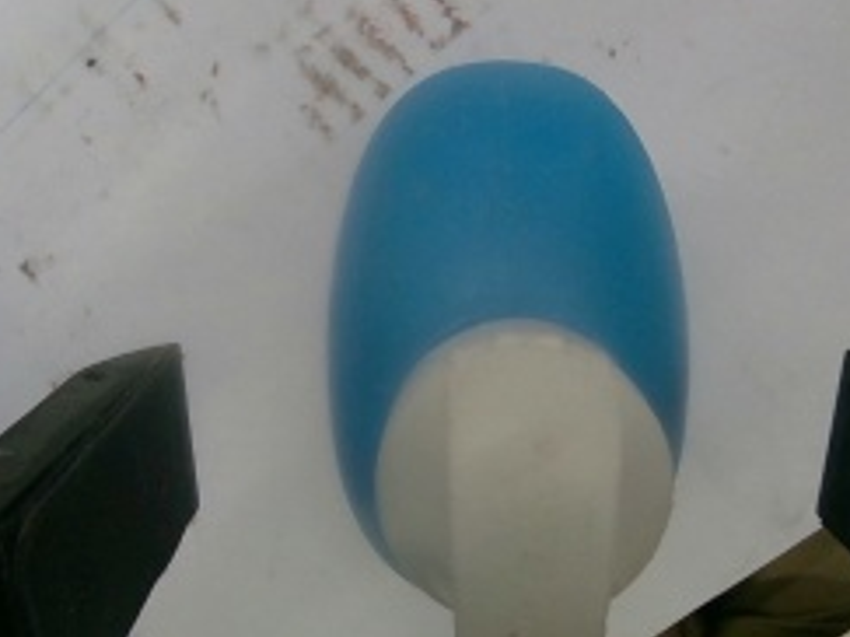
1. How wide must the gripper open to fit around the white cap?
30 mm
2. what is distance of the white cap to the camera
That's 73 mm.
